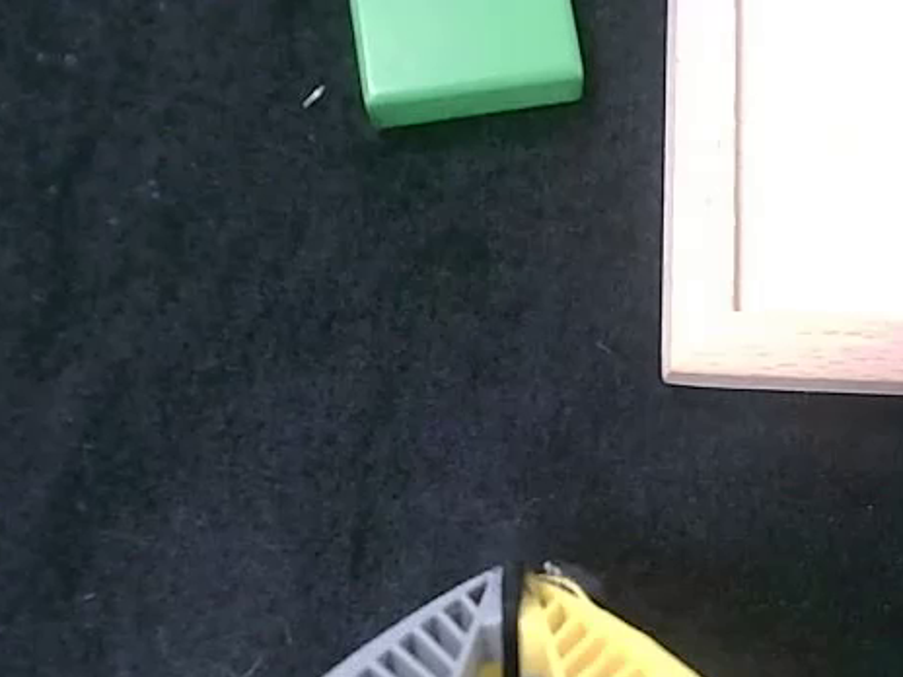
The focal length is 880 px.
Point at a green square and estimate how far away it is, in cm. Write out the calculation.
Pixel: (466, 55)
Endpoints: (357, 64), (582, 64)
Size in the image = 582 - 357 = 225 px
Real size ≈ 3.5 cm
Depth = focal length × real size / size in the image = 880 × 3.5 / 225 = 13.7 cm
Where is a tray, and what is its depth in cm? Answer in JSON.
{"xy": [892, 356], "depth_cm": 13.7}
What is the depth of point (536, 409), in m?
0.141
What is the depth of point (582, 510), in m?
0.140
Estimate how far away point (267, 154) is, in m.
0.145
